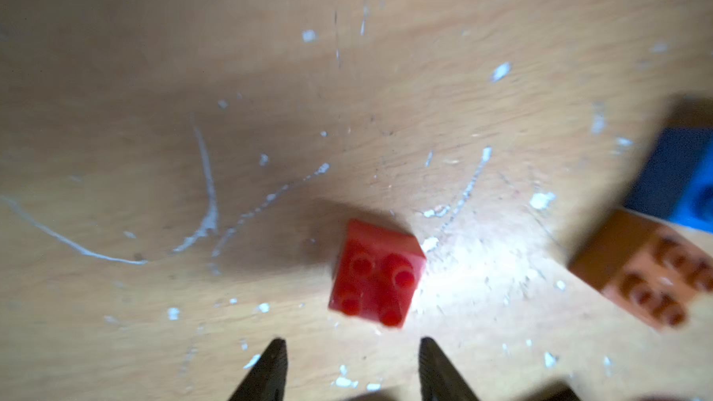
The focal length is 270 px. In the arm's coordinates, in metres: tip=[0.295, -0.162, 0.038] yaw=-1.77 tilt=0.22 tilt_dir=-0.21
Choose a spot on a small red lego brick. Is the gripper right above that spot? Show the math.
Small red lego brick: pixel (375, 274)
Going straight down, the gripper lands at: (346, 293)
Gap right in the picture ≈ 0.011 m
Gap up in the picture ≈ 0.021 m
Picture right, in the arm's axes = (cos(yaw), sin(yaw)) = (cos(-1.77), sin(-1.77)) = (-0.198, -0.980)
Picture up, in the arm's axes = (-sin(yaw), cos(yaw)) = (0.980, -0.198)
Move = gap right × picture right + gap up × picture up = 0.011 × (-0.198, -0.980) + 0.021 × (0.980, -0.198) = (0.018, -0.015) m
New position = tip + move = (0.295, -0.162) + (0.018, -0.015) = (0.313, -0.177) m
Distance to move = √(0.018² + (-0.015)²) = 0.023 m
Lined up (within 0.02 m)? 0.023 ≥ 0.02, so no
